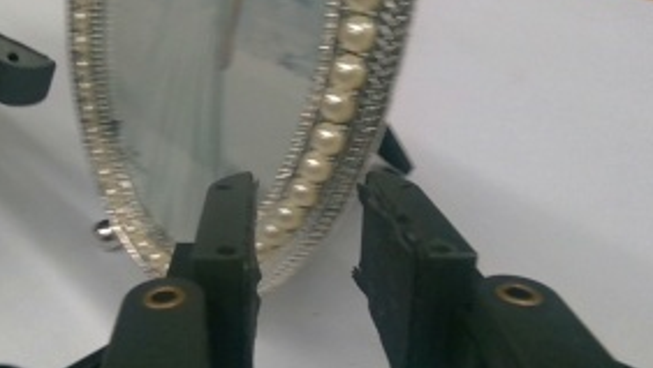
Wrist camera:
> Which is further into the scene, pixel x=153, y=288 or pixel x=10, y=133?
That's pixel x=10, y=133.
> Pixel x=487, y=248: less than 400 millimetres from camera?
Yes
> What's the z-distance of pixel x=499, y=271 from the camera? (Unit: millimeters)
Its depth is about 197 millimetres.
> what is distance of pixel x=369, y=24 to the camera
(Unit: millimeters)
About 89 millimetres from the camera.
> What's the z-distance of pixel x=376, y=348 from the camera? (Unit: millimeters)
Pixel x=376, y=348 sits about 172 millimetres away.
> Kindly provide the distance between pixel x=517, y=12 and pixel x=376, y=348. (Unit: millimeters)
It comes to 257 millimetres.
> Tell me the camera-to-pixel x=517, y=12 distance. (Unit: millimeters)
338 millimetres, roughly.
